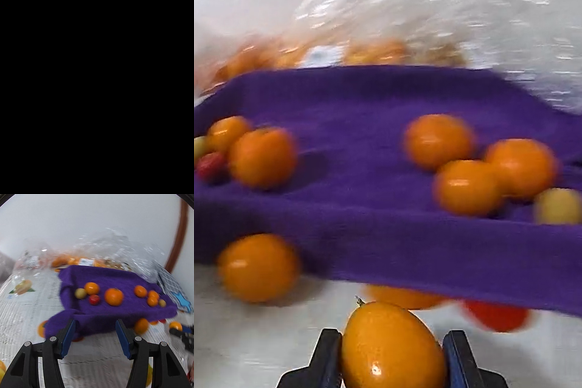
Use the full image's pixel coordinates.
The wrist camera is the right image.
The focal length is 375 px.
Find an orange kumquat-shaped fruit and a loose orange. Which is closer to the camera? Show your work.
Orange kumquat-shaped fruit: at (393, 365), depth ≈ 9.8 cm
Loose orange: at (258, 267), depth ≈ 16.1 cm
Comparison: 9.8 < 16.1
Closer to the camera: orange kumquat-shaped fruit
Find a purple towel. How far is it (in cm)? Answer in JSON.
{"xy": [385, 221], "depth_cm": 15.7}
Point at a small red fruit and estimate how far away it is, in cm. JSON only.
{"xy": [211, 164], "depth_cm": 23.7}
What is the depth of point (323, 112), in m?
0.32
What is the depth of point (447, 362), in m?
0.11
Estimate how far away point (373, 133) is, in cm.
28.2
